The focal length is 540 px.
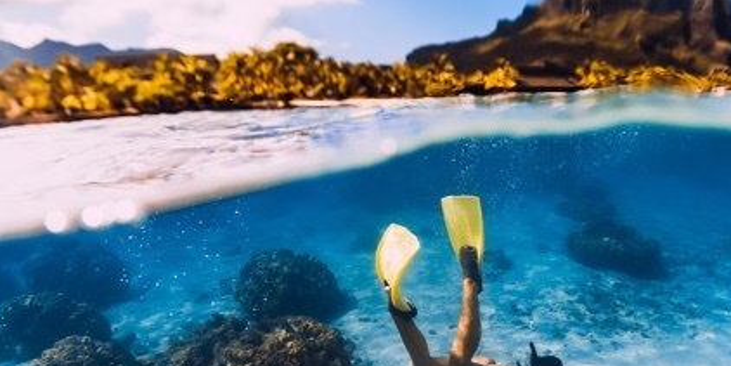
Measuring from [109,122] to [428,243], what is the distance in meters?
20.0

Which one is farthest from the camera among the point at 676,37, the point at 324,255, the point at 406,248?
the point at 676,37

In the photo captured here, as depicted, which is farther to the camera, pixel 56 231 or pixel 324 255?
pixel 324 255

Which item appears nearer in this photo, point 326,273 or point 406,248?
point 406,248

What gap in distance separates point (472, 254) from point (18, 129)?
28.0 ft

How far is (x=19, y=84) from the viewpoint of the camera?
33.8ft

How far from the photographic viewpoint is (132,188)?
16120 mm

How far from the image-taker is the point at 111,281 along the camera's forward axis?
22203mm

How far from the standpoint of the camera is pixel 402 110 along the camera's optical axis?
14765 mm

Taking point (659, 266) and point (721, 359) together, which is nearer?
point (721, 359)

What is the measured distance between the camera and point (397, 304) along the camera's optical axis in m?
6.02

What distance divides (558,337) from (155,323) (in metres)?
12.6

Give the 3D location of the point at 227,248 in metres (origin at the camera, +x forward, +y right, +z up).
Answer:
(39.16, -8.74, -4.54)

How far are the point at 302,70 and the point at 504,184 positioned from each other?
23022 millimetres

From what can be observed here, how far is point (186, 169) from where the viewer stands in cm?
1494

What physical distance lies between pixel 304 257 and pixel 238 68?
646 cm

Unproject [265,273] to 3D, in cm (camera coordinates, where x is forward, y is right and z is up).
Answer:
(1525, -247, -244)

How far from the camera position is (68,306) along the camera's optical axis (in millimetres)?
16525

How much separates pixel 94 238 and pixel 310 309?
14849mm

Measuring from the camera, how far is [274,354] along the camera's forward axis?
10.1 meters

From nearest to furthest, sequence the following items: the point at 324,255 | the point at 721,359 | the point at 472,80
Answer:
the point at 721,359, the point at 472,80, the point at 324,255

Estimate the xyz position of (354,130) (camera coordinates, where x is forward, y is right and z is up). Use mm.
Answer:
(15420, -146, 1429)

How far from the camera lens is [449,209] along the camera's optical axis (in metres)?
6.60
